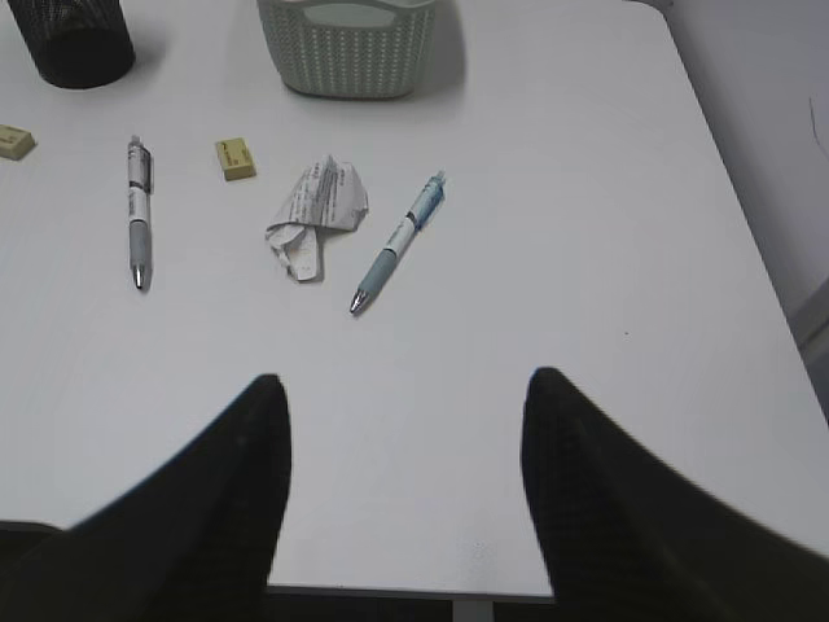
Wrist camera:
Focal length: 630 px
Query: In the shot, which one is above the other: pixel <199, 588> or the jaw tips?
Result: The jaw tips appear above pixel <199, 588> in the shot.
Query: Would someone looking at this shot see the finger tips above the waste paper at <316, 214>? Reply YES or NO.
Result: NO.
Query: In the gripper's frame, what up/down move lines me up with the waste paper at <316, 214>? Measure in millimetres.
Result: You'd move 58 mm down.
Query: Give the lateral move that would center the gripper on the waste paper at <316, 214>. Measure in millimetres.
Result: From here, 57 mm to the left.
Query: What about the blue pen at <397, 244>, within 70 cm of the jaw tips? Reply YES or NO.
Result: YES.
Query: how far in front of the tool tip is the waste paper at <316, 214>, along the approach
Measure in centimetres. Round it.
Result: Close to 31 cm.
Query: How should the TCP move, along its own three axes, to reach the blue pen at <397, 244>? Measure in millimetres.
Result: Shift 4 mm to the left, 79 mm down and 306 mm forward.
